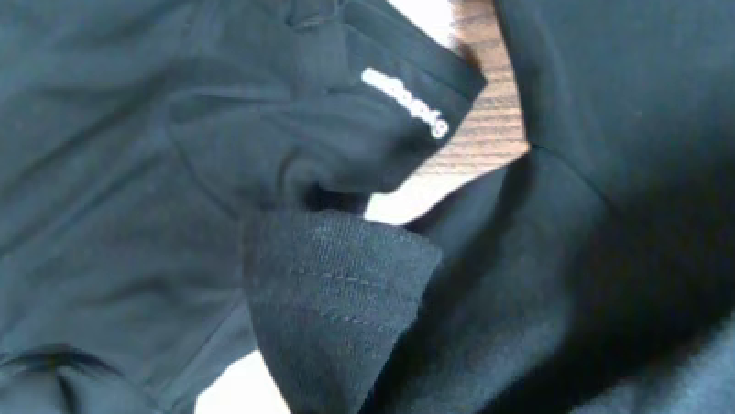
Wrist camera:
The estimated depth of the spot at pixel (110, 308) from the camera is 12.9in.
The actual distance between the spot at pixel (510, 363) and the spot at pixel (110, 308) is close to 8.7in.
In this image, the depth of the spot at pixel (303, 145) is roughly 12.7in.
